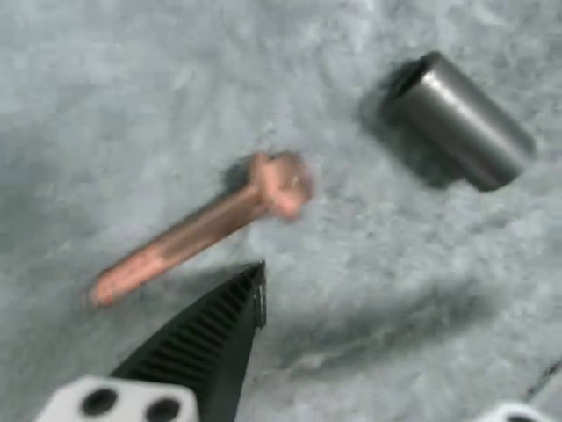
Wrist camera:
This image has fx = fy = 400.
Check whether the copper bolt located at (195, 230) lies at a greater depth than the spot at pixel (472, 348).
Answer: No
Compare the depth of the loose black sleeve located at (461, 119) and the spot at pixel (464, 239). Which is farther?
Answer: The spot at pixel (464, 239)
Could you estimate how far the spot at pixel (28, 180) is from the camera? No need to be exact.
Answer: 13 cm
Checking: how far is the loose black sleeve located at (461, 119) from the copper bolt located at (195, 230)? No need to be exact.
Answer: 8 cm
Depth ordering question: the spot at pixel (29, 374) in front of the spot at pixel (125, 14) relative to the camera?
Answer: No
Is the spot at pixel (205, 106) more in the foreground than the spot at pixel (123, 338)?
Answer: Yes
